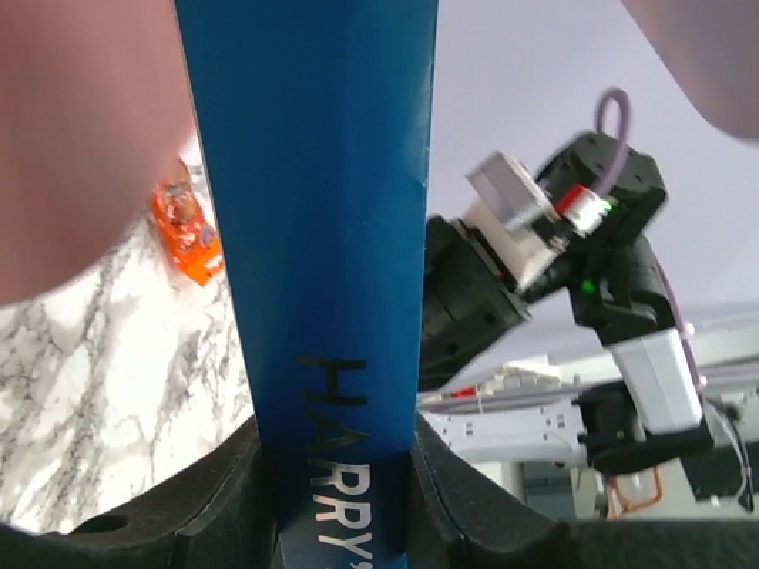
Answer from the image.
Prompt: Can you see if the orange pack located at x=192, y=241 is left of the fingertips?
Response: yes

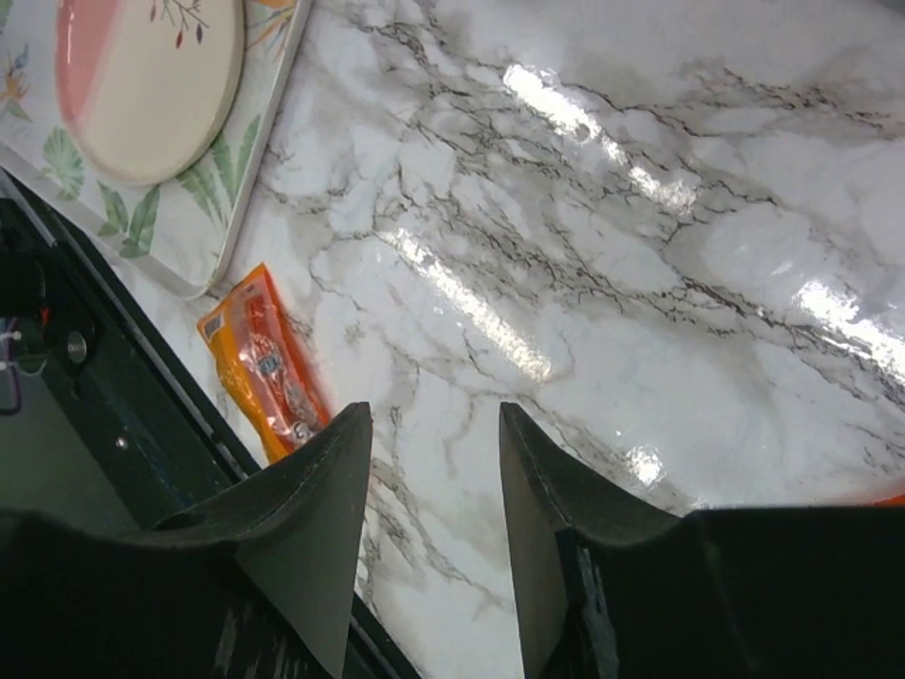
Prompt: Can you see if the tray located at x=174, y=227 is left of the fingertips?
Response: yes

